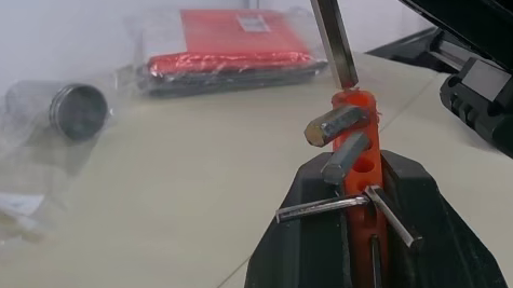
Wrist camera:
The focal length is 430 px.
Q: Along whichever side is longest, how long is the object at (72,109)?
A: At its longest, the object at (72,109) measures roughly 104 millimetres.
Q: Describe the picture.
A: A dark gripper holds a holder with several metal hex keys above a pale tabletop, with plastic-wrapped items in the background.
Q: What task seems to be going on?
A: The gripper seems to be picking up or moving a set of hex keys.
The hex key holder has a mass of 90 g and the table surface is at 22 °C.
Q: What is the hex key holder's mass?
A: The hex key holder's mass is 90 g.
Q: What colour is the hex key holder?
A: The hex key holder is orange-red.
